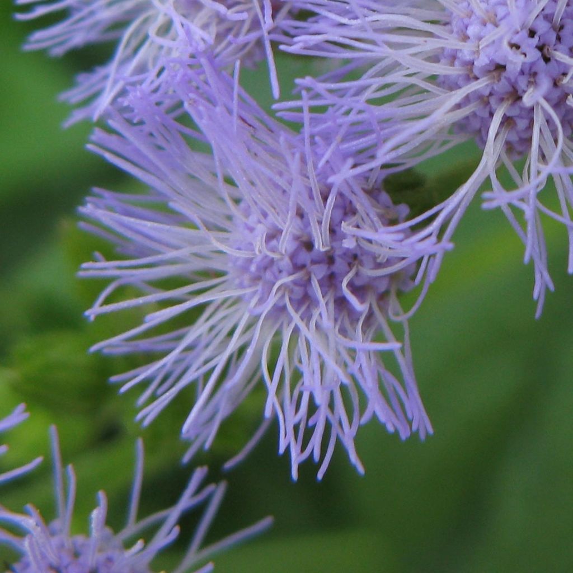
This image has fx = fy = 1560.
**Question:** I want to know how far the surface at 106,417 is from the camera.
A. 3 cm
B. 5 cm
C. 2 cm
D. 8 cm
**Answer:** B

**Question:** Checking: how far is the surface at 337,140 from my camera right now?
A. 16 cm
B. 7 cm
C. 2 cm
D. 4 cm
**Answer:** D

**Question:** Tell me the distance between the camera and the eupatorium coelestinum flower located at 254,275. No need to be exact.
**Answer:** 4 cm.

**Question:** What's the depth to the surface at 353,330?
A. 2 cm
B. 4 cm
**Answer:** B

